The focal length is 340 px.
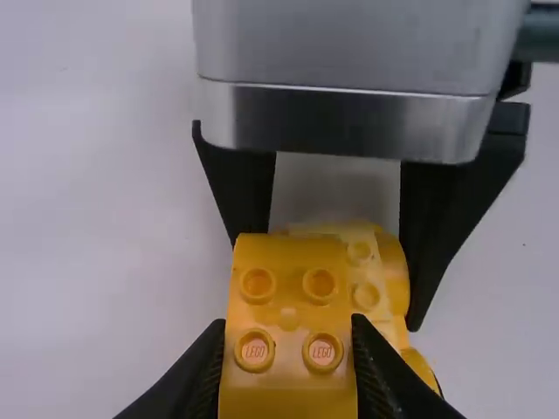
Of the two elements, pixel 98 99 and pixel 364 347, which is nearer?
pixel 364 347

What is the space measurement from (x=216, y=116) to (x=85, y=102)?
20.6 cm

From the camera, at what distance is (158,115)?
212 millimetres

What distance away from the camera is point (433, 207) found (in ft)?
0.381

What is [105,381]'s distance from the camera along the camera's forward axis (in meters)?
0.143

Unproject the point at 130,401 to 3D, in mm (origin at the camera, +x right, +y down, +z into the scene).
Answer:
(-65, 78, 139)

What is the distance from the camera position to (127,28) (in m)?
0.254

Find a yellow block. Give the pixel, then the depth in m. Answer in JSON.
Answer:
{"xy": [287, 327], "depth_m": 0.086}

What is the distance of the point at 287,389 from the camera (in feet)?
0.259

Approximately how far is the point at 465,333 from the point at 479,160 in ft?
0.281

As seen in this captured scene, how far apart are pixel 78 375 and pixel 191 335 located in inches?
1.96

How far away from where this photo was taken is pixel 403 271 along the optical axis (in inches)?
5.02

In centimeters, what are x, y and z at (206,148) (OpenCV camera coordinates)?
(-2.6, -2.1, 11.0)

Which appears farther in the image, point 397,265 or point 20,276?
point 20,276

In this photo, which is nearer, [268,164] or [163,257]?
[268,164]

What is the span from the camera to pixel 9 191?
18.8 cm

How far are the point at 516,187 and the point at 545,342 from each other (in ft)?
0.261

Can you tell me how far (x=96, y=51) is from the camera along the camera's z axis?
0.795 feet
